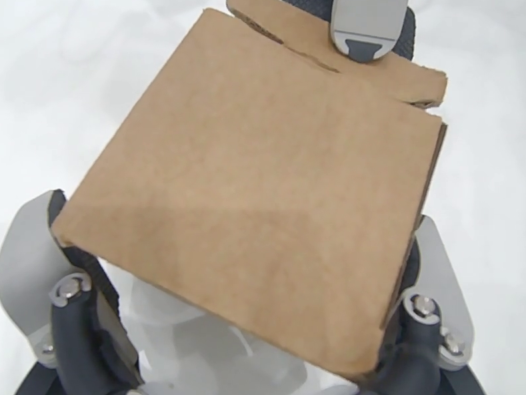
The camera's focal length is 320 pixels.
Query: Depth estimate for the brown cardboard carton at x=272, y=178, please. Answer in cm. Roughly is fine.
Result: 8 cm
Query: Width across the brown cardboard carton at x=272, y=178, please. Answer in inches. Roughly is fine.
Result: 3 in
